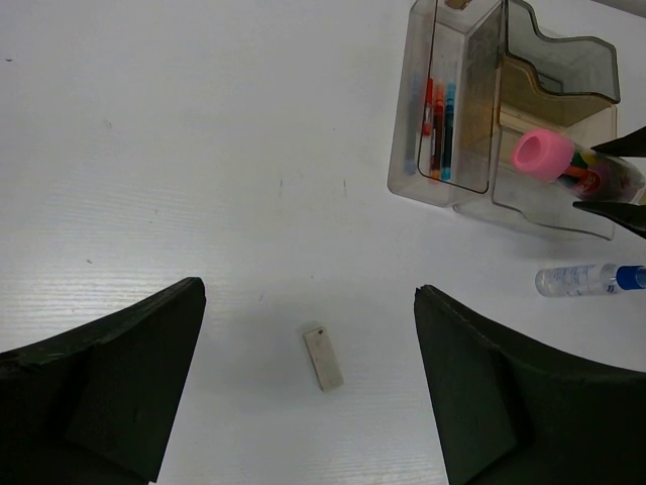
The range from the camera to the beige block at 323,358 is 35.2 centimeters.
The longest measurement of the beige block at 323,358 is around 6.0 centimeters.
